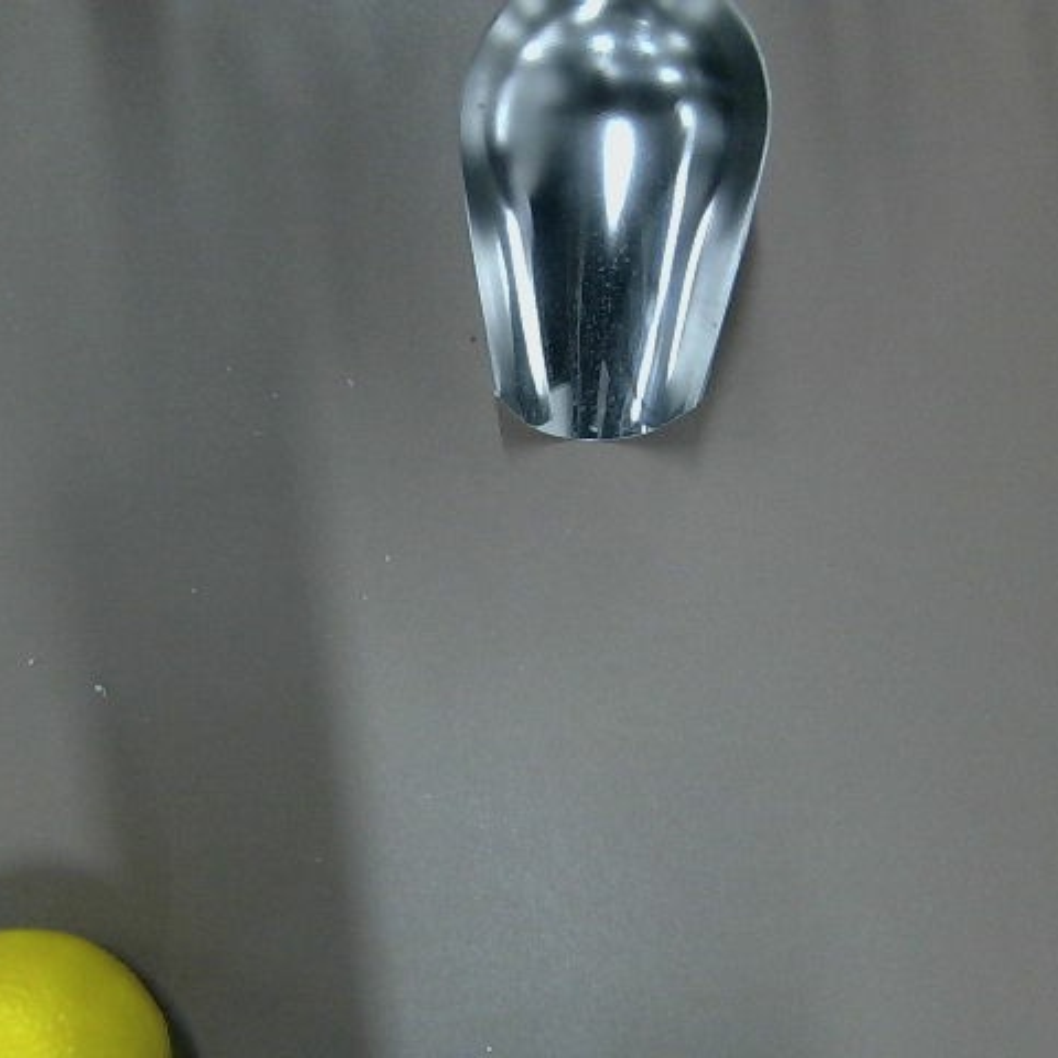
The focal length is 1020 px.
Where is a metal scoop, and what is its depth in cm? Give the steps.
Position in the image: (613, 133)
Edge pixels: (470, 219), (750, 219)
Size in the image = 750 − 470 = 280 px
Physical size ≈ 9.1 cm
Depth = focal length × physical size ÷ size in the image = 1020 × 9.1 ÷ 280 = 33.1 cm
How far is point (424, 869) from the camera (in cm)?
36.8
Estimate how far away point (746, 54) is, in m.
0.312
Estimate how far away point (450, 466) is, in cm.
36.0
